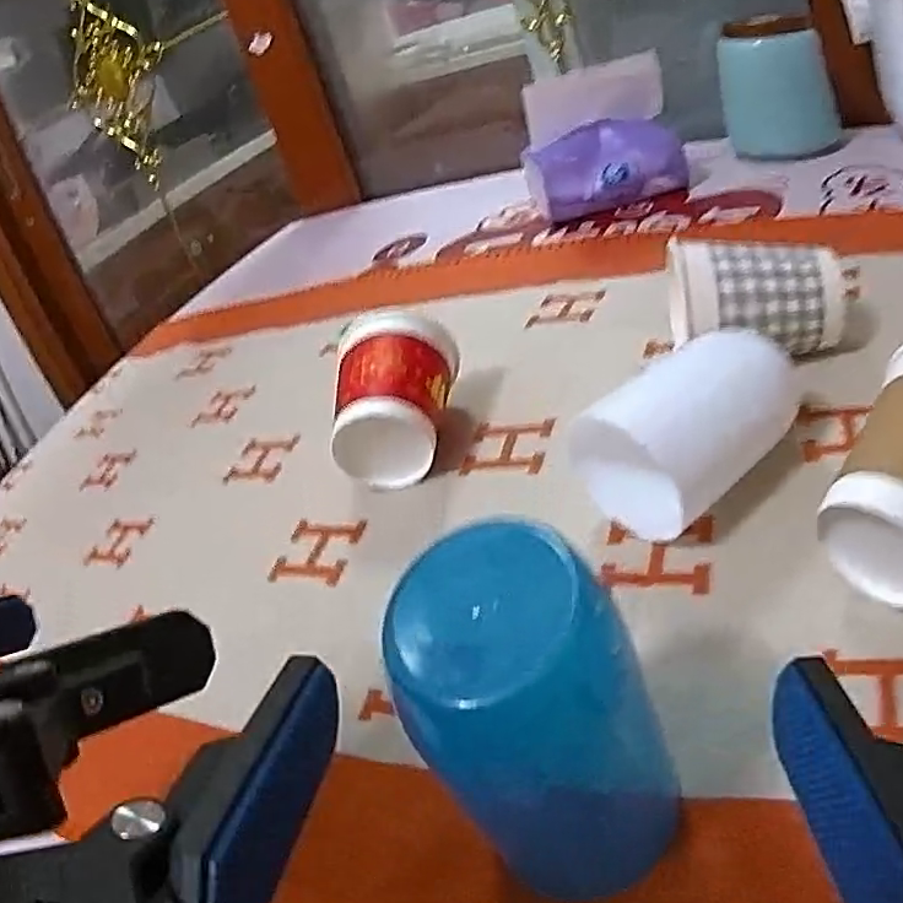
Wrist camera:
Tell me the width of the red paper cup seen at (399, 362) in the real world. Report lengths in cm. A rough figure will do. roughly 6 cm
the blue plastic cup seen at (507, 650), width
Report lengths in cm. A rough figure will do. roughly 5 cm
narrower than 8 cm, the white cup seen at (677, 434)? yes
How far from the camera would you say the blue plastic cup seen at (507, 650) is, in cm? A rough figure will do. roughly 16 cm
